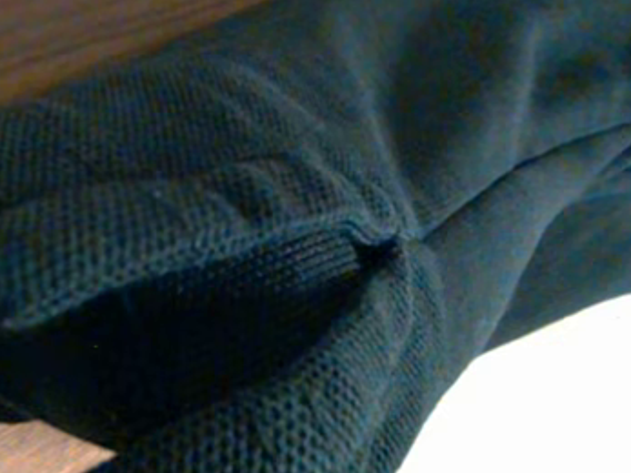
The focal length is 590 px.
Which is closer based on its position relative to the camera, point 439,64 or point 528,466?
point 439,64

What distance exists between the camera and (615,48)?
278 mm

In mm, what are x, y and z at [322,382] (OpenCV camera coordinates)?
(1, 21, 89)

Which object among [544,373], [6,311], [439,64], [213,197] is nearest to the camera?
[6,311]

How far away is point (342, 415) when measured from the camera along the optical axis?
89 mm

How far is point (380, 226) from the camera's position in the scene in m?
0.120

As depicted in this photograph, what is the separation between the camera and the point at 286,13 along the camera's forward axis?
18.6 centimetres

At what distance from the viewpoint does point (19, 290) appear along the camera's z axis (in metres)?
0.075

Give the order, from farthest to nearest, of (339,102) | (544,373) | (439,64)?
(544,373) → (439,64) → (339,102)

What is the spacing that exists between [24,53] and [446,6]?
0.153 meters

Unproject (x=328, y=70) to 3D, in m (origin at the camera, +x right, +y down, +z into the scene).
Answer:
(0.003, -0.050, 0.178)

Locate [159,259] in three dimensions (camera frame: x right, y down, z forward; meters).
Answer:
(-0.023, 0.003, 0.086)

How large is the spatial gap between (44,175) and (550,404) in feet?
0.995

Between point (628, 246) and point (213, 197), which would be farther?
point (628, 246)

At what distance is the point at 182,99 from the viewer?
128 millimetres

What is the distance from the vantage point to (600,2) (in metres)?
0.281

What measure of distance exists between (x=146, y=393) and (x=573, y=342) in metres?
0.282

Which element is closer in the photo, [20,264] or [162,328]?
[20,264]

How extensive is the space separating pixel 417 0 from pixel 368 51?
39mm

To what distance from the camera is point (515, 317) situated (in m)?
0.293

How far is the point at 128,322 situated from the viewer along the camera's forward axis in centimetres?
9.7

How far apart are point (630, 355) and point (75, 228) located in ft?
1.176
